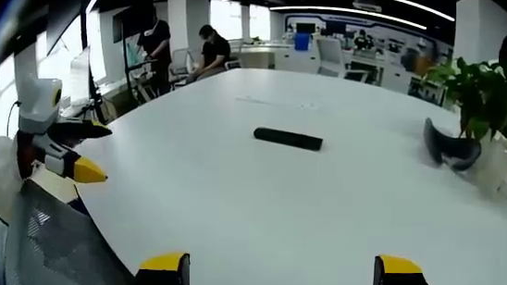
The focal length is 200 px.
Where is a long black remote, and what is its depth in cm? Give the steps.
Location: (295, 140)
Endpoints: (254, 131), (320, 145)
Apparent span = √((320 − 254)² + (145 − 131)²) = 67 px
True span ≈ 15.0 cm
Depth = focal length × true span ÷ apparent span = 200 × 15.0 ÷ 67 = 44.8 cm
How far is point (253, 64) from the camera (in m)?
2.746
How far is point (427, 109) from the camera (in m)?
0.687
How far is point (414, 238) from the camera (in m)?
0.214
